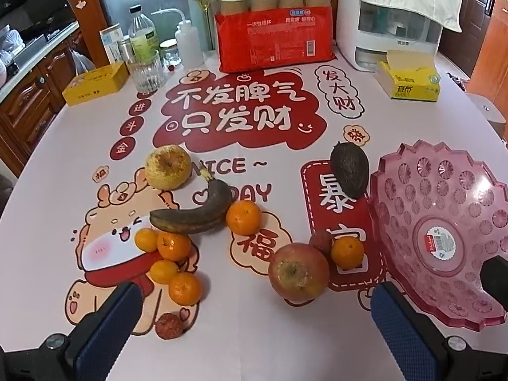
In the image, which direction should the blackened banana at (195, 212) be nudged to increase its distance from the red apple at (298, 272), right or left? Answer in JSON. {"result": "left"}
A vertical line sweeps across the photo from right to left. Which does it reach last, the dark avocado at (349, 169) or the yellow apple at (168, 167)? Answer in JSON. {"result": "the yellow apple"}
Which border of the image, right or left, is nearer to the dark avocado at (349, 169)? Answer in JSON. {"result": "right"}
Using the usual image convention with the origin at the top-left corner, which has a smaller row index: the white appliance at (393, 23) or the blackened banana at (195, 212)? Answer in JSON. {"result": "the white appliance"}
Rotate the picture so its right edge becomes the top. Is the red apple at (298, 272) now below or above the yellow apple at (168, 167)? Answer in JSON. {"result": "above"}
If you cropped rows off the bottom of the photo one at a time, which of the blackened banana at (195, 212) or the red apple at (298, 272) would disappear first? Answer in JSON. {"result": "the red apple"}
